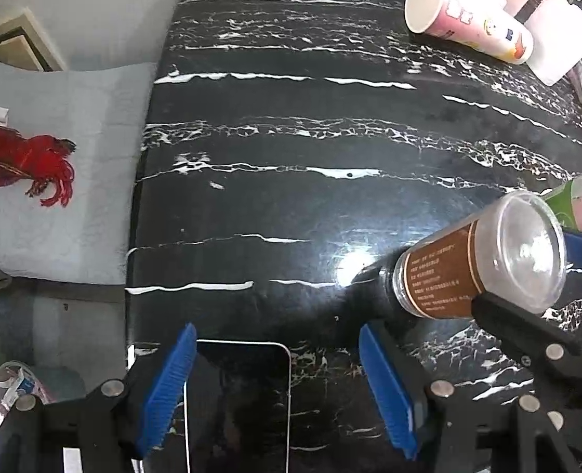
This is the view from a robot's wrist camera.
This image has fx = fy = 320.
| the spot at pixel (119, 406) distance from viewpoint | 7 cm |
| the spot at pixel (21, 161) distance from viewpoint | 48 cm |
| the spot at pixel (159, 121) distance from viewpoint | 25 cm |
